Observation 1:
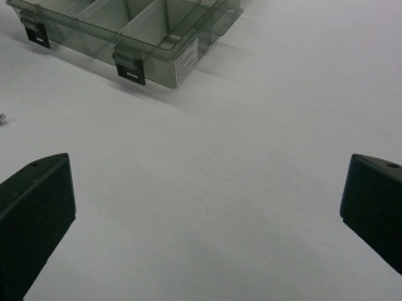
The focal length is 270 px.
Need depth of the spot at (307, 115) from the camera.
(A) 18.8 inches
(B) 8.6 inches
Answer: (B)
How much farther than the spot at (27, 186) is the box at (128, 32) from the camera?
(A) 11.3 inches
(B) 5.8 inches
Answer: (B)
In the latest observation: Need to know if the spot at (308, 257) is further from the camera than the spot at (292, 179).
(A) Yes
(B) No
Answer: (B)
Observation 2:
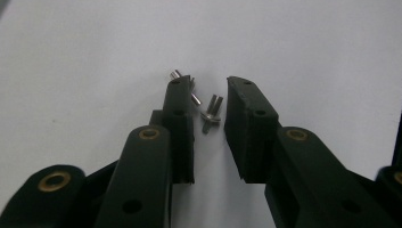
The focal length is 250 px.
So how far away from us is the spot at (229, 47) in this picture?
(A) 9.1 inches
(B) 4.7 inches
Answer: (B)
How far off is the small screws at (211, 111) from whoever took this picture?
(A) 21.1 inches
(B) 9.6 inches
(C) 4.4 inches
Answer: (C)
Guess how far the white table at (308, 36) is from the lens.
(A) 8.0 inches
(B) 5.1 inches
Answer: (B)
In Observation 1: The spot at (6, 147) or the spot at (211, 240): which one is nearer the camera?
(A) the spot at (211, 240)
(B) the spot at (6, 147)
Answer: (A)
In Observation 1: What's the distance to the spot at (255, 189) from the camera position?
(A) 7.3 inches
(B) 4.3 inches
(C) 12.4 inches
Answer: (A)
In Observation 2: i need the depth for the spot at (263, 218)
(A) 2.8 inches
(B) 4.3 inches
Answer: (B)
